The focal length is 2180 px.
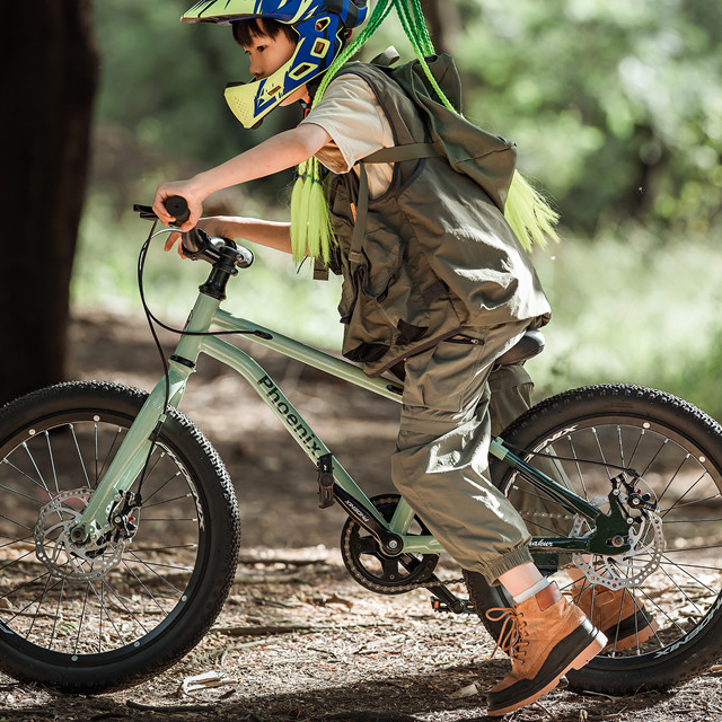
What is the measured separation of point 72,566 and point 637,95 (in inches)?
961

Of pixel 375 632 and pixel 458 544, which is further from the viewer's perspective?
pixel 375 632

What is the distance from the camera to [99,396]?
5.89 m

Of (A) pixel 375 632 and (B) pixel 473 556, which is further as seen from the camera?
(A) pixel 375 632

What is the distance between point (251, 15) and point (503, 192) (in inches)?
32.7

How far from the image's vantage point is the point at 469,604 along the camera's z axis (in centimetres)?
594

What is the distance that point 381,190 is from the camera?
18.2ft

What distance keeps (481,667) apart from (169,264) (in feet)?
56.7

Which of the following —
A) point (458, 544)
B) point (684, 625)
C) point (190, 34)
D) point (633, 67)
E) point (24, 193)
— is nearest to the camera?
point (458, 544)

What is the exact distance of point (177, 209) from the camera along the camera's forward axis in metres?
5.00

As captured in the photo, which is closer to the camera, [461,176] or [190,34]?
[461,176]

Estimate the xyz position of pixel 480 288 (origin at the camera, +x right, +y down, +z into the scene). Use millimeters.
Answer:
(298, -182, 5466)

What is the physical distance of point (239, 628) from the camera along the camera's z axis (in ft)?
23.2

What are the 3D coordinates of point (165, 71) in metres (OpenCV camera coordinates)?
(-3.82, -5.65, 42.58)

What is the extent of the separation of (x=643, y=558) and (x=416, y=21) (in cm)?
171

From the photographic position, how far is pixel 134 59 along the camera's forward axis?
135 ft

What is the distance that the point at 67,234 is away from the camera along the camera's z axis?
11.7 m

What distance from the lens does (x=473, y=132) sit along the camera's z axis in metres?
5.57

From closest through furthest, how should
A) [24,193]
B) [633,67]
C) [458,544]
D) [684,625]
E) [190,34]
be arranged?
[458,544] < [684,625] < [24,193] < [633,67] < [190,34]

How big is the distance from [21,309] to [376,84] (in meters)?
6.45

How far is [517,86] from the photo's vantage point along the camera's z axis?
33.4 m

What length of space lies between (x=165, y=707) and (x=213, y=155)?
124ft

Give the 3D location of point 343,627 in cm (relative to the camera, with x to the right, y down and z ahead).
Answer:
(-6, 88, 721)
